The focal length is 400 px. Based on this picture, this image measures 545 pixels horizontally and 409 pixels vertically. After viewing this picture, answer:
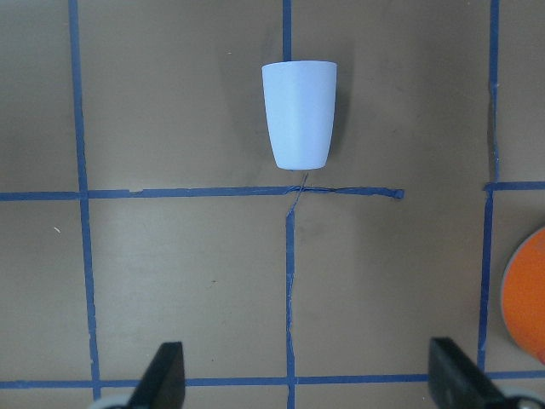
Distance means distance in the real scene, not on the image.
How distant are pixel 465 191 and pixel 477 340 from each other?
187 mm

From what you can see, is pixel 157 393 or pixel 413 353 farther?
pixel 413 353

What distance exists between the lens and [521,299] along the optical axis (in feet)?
1.406

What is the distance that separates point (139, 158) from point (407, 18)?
0.348 metres

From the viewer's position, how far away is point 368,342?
48.9 cm

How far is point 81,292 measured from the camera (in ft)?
1.584

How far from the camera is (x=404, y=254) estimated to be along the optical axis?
1.565 ft

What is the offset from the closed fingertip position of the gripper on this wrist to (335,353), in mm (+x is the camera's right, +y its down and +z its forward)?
(64, 125, 330)

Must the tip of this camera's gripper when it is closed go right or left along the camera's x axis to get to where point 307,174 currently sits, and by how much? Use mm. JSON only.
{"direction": "right", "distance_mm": 28}

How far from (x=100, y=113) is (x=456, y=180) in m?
0.423

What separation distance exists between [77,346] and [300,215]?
12.62 inches

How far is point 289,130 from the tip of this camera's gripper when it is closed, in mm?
275

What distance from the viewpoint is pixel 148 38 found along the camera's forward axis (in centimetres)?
45.0

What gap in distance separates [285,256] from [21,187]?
32.5 cm

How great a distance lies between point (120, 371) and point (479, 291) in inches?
17.87

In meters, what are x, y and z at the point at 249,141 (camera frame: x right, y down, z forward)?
(-0.028, -0.076, 0.464)

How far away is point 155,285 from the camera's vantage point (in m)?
0.482

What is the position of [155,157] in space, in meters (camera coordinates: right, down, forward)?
(-0.139, -0.057, 0.465)

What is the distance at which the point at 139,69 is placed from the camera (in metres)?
0.454

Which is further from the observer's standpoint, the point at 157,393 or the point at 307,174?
the point at 307,174

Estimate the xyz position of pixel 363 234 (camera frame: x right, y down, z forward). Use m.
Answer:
(0.108, 0.035, 0.475)

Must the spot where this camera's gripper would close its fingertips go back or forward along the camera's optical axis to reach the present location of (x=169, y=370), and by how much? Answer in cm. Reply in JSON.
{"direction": "back", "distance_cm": 3.3}

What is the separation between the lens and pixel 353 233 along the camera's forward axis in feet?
1.557

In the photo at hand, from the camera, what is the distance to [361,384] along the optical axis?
0.495m
